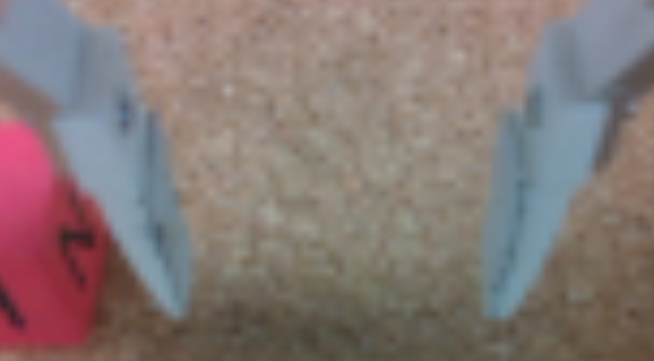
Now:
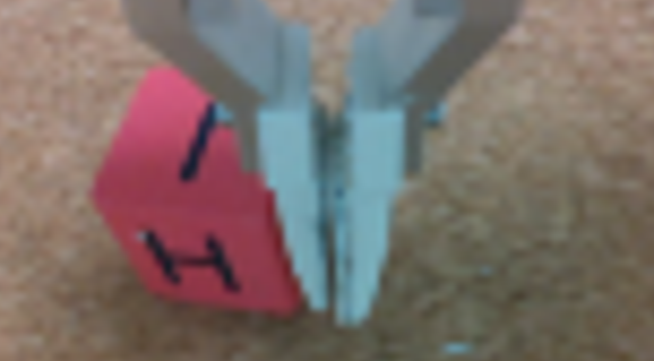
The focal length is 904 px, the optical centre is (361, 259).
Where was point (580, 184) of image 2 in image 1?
[257, 225]
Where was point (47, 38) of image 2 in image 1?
out of view
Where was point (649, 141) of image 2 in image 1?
[328, 184]
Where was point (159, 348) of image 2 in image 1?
out of view
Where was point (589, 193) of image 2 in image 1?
[263, 233]
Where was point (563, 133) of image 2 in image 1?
[250, 178]
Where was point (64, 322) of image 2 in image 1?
out of view
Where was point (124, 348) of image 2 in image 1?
out of view
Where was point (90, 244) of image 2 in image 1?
out of view
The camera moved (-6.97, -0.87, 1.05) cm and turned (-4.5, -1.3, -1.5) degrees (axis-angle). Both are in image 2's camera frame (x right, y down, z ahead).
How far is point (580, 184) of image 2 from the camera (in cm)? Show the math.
Same point in image 1: (257, 225)
Lens distortion: small
Without the rotation = (257, 225) rotated by (4.5, 1.3, 1.5) degrees = (279, 151)
Disparity in x = 279 - 580 = -301 px
Pixels from centre = 279 - 361 = -82 px
Depth = (focal length * move right - pixels from centre * move ahead) / disparity = (904 * (-6.97) - (-82) * 1.05) / (-301) = (-6300.88 - (-86.1)) / (-301) = -6214.78 / (-301) = 20.6 cm
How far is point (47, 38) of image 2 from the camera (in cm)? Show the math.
Same point in image 1: out of view, so can't triangulate
Depth: about 23.6 cm
